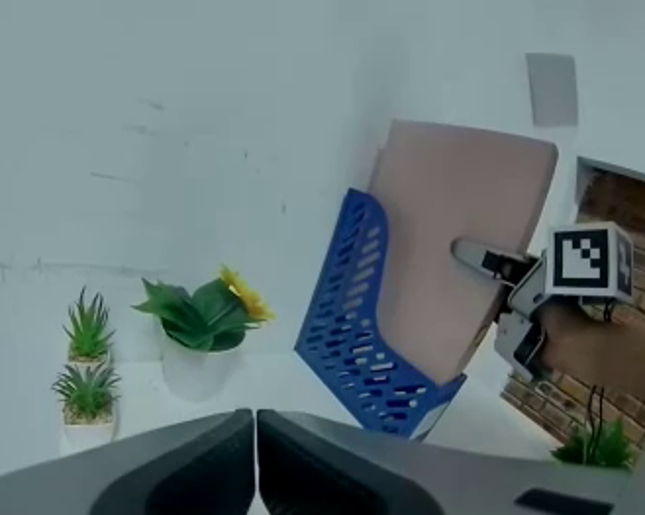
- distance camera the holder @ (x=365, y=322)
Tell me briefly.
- Its depth is about 43.0 cm.
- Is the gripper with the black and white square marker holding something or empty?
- holding something
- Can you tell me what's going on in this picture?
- A hand-held gripper grips a pinkish-beige folder or book at a blue perforated file holder, with small potted plants nearby against a pale wall.
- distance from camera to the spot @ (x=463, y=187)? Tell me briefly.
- It's about 37.7 cm away.
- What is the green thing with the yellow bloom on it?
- a potted plant
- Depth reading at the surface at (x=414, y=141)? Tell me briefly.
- It's 43.2 cm away.
